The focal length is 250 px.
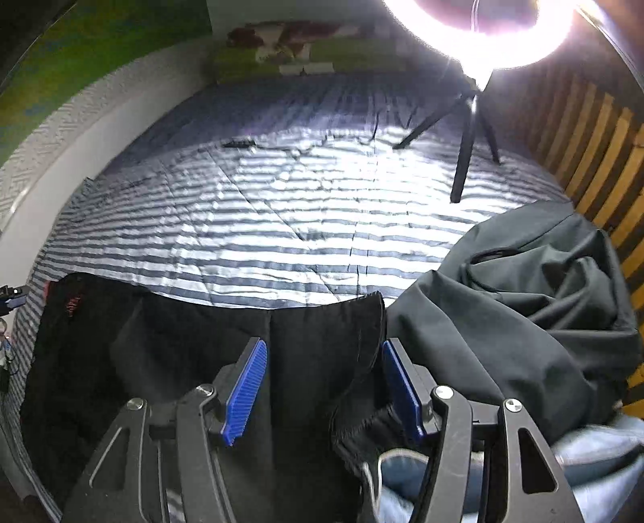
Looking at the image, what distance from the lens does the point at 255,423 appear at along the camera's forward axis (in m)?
0.171

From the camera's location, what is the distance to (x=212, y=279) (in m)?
0.252

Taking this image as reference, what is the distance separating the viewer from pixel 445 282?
165mm

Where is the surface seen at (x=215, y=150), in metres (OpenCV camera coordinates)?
(-0.216, -0.259, 0.418)

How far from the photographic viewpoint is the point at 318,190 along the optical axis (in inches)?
12.05

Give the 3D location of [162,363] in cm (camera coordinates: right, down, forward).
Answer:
(-16.1, 8.3, 20.2)

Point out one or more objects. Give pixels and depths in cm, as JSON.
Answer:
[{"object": "tripod", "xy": [467, 133], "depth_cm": 22.6}, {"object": "crumpled dark grey garment", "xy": [523, 302], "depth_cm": 13.9}]

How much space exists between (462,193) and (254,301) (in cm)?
29.2

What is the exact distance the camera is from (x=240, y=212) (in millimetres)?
301

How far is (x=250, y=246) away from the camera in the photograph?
0.885 feet

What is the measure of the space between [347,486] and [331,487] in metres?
0.013

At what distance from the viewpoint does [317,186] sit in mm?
311

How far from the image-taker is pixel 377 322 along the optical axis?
18.6 cm

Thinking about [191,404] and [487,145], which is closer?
[191,404]

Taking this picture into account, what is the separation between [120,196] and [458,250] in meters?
0.642

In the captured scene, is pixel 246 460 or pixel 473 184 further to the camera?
pixel 473 184

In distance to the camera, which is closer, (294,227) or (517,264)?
(517,264)

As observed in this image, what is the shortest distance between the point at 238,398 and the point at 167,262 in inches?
10.54
